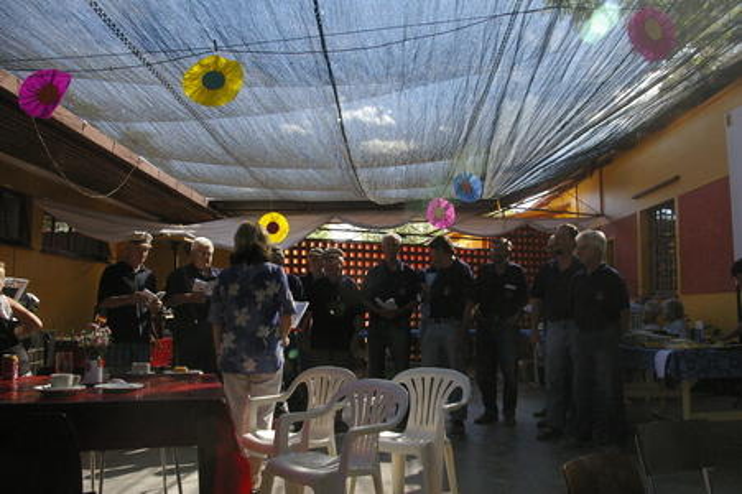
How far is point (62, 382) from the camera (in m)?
2.414
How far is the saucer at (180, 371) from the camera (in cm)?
287.0
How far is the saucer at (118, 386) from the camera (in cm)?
246.8
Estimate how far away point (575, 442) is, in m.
4.900
